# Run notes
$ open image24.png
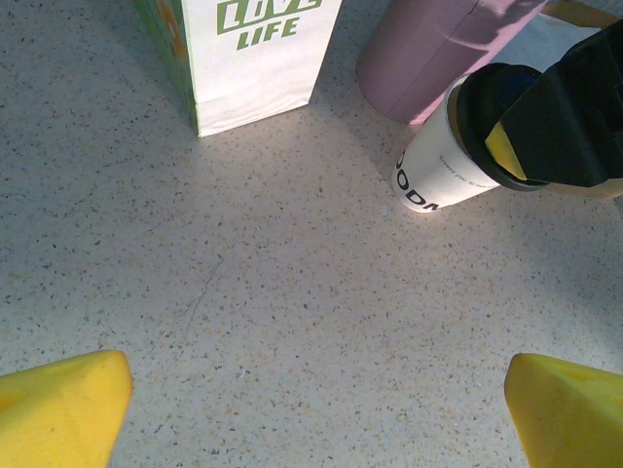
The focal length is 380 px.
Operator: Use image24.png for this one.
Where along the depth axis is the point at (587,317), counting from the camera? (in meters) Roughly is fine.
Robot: 0.38
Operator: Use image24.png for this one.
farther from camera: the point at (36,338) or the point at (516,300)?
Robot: point at (516,300)
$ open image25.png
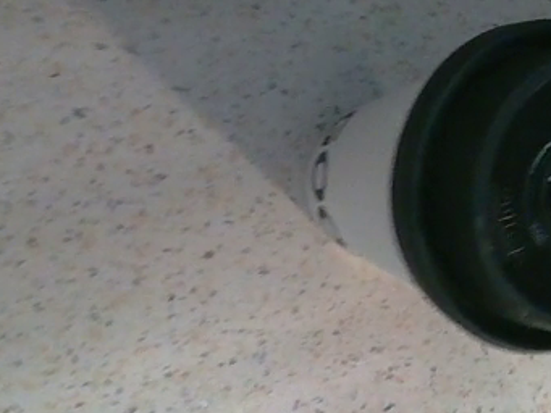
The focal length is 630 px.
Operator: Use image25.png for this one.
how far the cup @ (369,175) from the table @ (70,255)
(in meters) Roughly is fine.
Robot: 0.12
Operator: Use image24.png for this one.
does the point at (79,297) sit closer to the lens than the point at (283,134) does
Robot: Yep.
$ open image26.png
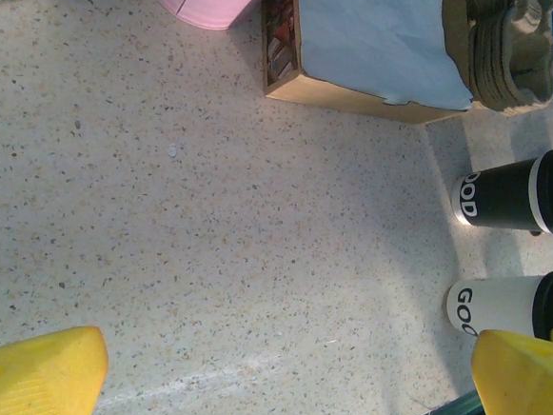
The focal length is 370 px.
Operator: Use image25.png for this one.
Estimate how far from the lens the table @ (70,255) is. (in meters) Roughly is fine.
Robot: 0.24
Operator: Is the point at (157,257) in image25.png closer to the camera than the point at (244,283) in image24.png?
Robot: Yep.
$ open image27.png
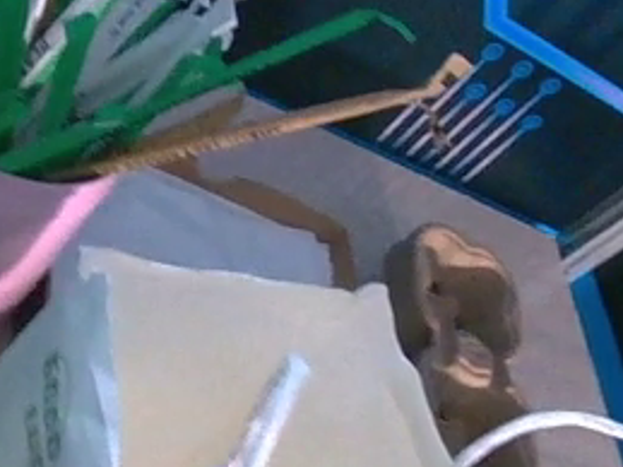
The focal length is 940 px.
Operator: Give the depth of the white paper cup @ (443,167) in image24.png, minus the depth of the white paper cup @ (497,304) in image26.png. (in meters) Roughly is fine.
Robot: -0.07
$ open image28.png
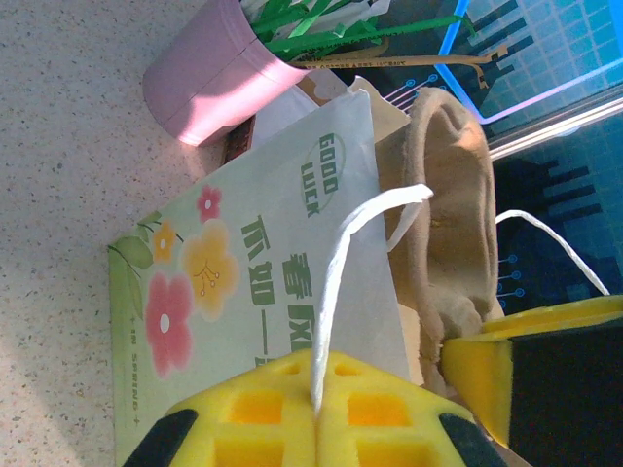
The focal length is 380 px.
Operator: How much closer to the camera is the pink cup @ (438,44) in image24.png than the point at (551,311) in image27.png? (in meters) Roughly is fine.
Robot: 0.60
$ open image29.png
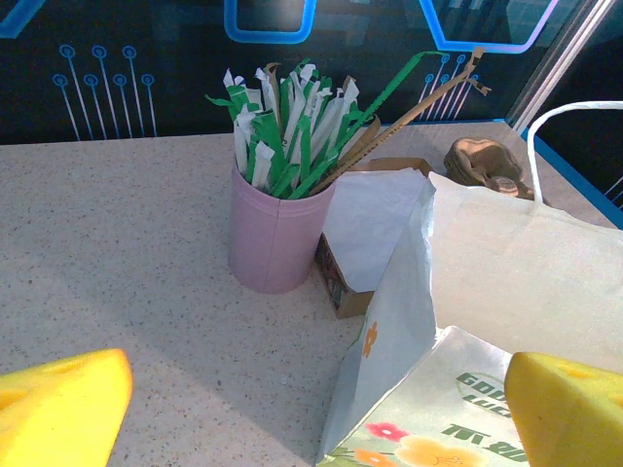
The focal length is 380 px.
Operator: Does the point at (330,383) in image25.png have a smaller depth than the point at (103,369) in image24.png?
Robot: Nope.
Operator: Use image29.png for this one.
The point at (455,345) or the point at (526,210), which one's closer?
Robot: point at (455,345)
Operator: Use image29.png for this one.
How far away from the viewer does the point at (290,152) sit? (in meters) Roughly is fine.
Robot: 0.36
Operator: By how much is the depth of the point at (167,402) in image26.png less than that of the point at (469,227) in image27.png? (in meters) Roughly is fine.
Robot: 0.63
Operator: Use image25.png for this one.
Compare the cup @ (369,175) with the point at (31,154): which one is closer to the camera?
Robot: cup @ (369,175)
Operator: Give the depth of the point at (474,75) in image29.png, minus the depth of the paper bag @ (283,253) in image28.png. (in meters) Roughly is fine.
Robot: 0.59
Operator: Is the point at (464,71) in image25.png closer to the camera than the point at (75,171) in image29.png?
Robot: Yep.
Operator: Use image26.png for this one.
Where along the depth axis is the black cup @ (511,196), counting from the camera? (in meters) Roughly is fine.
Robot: 0.38
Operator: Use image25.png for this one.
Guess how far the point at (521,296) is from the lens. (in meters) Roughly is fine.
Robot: 0.15
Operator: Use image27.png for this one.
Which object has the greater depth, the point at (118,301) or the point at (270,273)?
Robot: point at (270,273)
